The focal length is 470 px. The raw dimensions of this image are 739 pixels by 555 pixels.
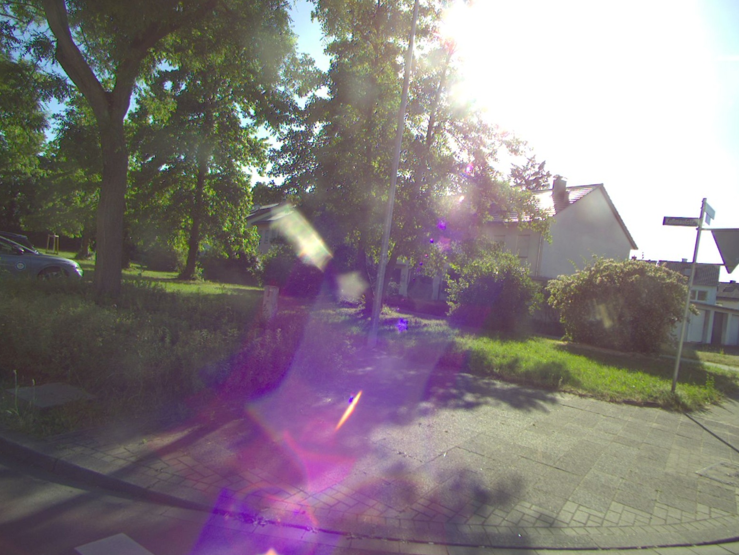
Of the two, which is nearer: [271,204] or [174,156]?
[271,204]

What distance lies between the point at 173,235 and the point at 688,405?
93.8ft

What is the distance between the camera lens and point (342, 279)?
939 inches

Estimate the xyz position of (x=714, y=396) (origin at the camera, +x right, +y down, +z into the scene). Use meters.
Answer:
(6.64, 2.20, 8.52)

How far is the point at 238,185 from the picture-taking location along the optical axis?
1110 inches

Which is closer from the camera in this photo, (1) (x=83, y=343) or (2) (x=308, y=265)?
(1) (x=83, y=343)

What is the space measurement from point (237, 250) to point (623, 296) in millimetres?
22878

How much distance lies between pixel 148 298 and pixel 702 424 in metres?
10.1

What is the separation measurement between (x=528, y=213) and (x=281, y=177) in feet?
28.8

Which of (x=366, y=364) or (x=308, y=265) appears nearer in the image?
(x=366, y=364)

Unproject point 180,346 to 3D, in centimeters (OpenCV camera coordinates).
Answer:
(-200, 71, 519)

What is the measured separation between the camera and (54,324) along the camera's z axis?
5.89m

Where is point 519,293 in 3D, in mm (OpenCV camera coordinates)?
(5671, 571, 17434)

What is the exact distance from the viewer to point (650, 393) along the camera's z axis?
7.66 metres

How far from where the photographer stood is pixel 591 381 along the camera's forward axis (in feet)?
27.2

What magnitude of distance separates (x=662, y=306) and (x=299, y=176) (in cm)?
1262

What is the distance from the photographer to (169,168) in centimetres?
2739

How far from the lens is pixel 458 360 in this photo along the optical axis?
9119 mm

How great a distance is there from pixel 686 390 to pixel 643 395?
174 centimetres

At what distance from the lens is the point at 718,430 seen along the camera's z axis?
6.38 meters

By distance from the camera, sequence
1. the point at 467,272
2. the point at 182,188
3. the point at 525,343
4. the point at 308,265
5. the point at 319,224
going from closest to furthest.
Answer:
the point at 525,343 < the point at 319,224 < the point at 467,272 < the point at 308,265 < the point at 182,188

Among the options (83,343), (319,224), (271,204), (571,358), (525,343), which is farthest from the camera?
(271,204)

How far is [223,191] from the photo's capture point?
973 inches
